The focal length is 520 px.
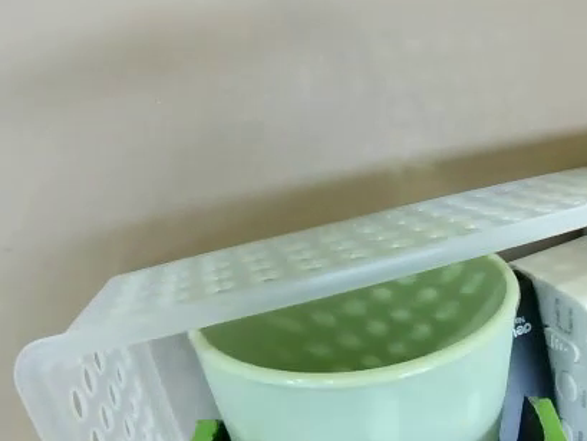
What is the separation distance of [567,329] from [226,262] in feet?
0.373

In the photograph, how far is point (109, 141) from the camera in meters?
0.168

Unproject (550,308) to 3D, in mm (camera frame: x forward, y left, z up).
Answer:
(159, -87, -28)

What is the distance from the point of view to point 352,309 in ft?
0.449

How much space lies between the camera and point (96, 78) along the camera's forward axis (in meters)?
0.163

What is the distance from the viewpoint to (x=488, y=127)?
0.632 ft

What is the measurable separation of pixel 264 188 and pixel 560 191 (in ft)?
0.340

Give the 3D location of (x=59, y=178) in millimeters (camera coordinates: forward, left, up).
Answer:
(166, 80, 16)

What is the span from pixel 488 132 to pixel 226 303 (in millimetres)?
135

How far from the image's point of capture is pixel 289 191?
18.3cm

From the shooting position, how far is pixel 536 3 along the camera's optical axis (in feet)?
0.614

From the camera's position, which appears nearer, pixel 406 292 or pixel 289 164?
pixel 406 292

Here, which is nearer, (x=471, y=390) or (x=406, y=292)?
(x=471, y=390)

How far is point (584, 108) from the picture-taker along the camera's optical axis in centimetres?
20.0

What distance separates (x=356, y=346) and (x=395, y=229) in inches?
1.45

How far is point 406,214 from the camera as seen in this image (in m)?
0.170

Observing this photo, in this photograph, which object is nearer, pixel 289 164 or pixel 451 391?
pixel 451 391

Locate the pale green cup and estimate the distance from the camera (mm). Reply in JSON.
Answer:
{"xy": [369, 404], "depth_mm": 98}
